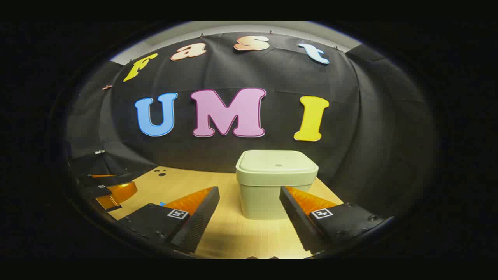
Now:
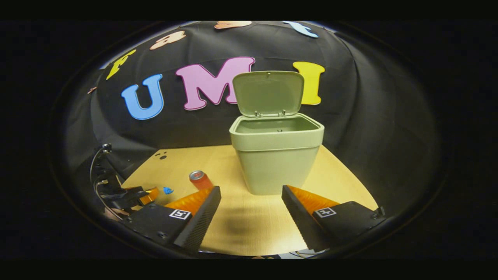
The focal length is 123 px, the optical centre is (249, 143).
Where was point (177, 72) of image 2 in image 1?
[192, 95]
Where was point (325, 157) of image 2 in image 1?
[319, 190]
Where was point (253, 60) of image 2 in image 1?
[264, 92]
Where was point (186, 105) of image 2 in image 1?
[195, 131]
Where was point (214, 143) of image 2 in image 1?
[215, 170]
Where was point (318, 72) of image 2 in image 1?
[322, 108]
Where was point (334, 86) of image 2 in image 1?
[335, 122]
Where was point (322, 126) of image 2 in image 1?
[316, 167]
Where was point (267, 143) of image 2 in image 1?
[267, 178]
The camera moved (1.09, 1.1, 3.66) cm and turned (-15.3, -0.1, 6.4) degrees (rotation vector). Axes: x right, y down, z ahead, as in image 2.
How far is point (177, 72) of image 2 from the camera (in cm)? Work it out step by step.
Same point in image 1: (192, 95)
Lens distortion: too large to triangulate
Depth by eye ≈ 41.6 cm
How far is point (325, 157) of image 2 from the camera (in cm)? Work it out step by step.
Same point in image 1: (319, 190)
Lens distortion: too large to triangulate
Depth by eye ≈ 56.0 cm
